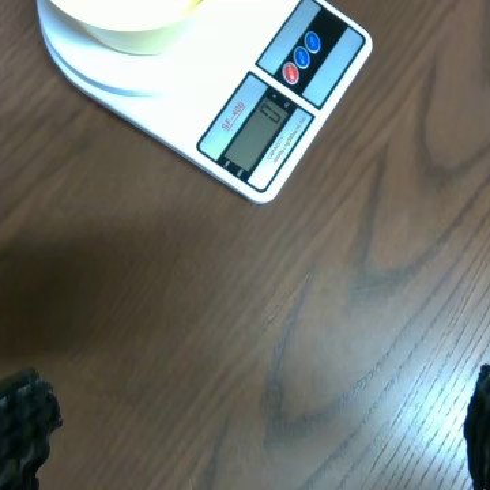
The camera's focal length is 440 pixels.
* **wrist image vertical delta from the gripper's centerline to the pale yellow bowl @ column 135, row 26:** Up by 74 mm
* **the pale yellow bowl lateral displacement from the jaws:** Left by 70 mm
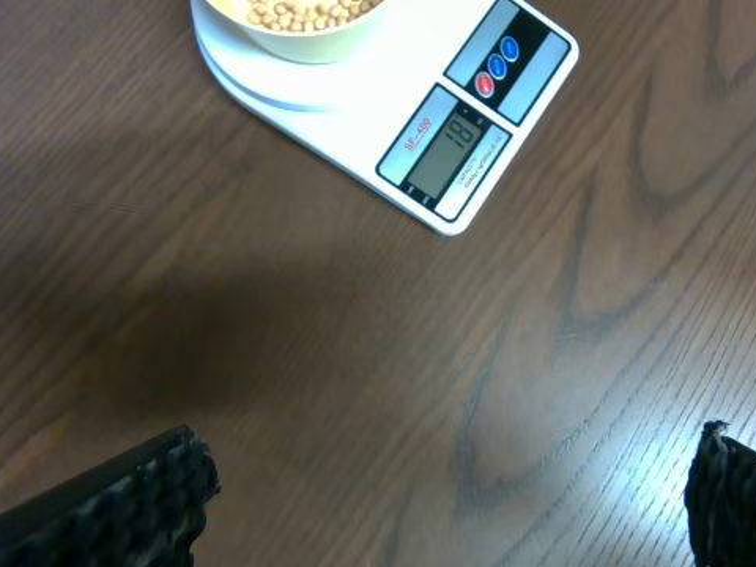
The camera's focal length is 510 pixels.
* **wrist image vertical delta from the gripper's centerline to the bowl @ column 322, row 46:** Up by 67 mm
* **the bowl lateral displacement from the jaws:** Left by 66 mm
